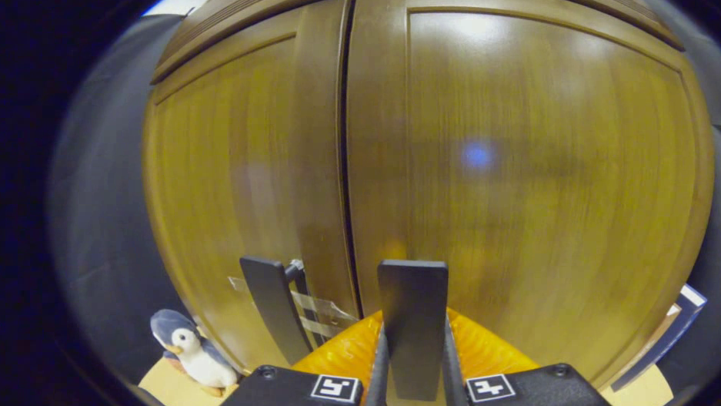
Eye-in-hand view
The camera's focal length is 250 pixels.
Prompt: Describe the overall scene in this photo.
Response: A wide-angle view shows a wooden cabinet with two closed doors, with a dark handle visible near the bottom. A plush penguin sits at the lower left, and dark fabric hangs on the left side. Black gripper parts with orange pieces and square black-and-white markers are visible at the bottom.

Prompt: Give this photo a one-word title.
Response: Cupboard

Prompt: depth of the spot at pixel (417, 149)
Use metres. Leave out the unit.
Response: 0.122

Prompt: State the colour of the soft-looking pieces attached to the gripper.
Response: They are orange.

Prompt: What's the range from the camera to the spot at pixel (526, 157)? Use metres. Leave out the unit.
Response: 0.104

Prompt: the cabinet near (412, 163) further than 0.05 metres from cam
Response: Yes.

